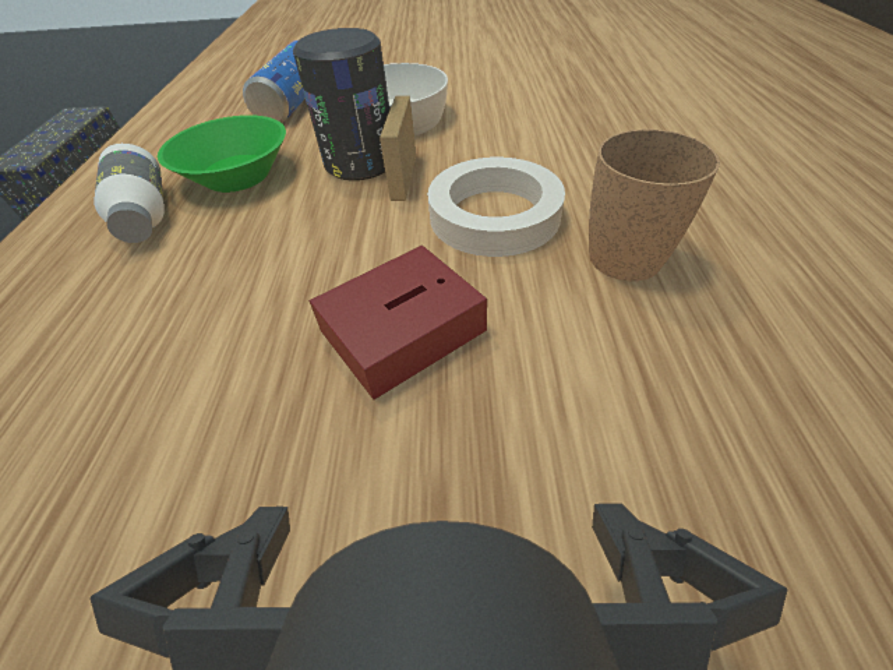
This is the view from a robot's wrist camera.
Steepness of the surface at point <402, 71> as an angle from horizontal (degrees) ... 82°
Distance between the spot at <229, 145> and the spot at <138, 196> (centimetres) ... 13 cm
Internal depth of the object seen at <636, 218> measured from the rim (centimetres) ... 8 cm
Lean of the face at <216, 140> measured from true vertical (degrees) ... 39°
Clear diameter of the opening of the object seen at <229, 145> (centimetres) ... 11 cm
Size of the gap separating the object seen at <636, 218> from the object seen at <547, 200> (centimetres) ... 3 cm
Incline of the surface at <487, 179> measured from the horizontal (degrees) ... 90°
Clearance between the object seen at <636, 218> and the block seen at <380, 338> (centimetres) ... 10 cm
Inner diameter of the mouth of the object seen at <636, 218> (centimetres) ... 7 cm
